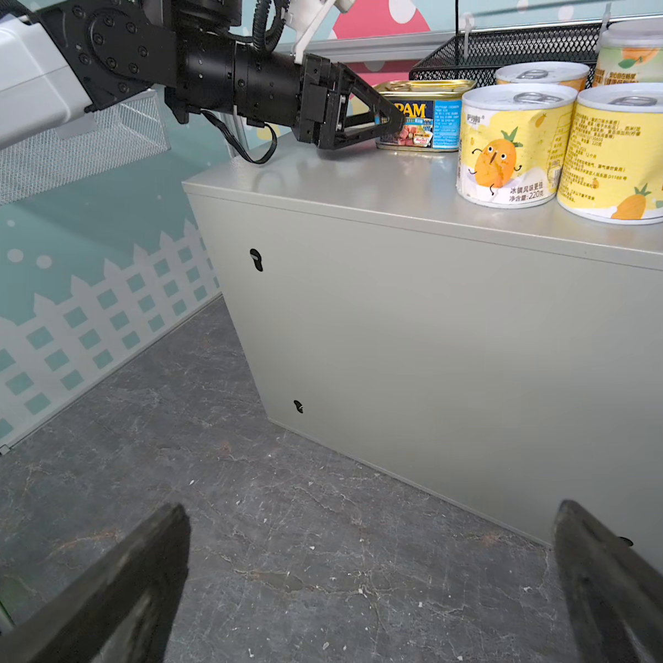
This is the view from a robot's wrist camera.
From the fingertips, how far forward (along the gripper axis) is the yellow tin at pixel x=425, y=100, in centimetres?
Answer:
33.2 centimetres.
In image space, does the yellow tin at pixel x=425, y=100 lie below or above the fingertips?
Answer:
Above.
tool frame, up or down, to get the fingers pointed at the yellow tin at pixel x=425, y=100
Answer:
Up.
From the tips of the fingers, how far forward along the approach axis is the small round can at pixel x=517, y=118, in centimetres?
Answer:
20.0 centimetres.
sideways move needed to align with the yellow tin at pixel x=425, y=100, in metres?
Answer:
Right 0.056 metres.
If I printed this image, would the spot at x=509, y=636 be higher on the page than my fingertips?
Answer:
No.
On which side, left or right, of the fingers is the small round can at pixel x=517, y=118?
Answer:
Right.
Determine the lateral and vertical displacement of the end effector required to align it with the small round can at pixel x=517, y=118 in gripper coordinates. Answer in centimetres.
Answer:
Right 9.6 centimetres, up 8.6 centimetres.
